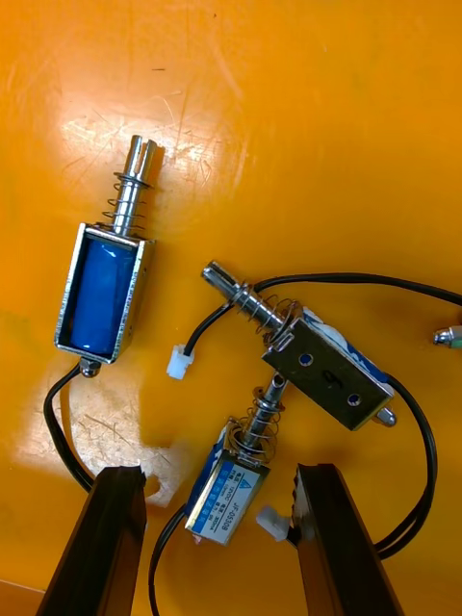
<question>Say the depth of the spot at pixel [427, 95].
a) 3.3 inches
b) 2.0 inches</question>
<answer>a) 3.3 inches</answer>
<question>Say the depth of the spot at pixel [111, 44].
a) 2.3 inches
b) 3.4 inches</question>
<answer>b) 3.4 inches</answer>
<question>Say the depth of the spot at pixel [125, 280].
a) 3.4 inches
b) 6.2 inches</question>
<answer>a) 3.4 inches</answer>
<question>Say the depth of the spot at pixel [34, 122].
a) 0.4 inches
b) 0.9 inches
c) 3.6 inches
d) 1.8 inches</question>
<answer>c) 3.6 inches</answer>
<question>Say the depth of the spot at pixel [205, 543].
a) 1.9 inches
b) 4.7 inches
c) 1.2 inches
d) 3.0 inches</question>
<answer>b) 4.7 inches</answer>
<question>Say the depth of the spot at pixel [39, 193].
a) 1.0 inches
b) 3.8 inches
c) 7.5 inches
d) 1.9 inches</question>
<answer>b) 3.8 inches</answer>
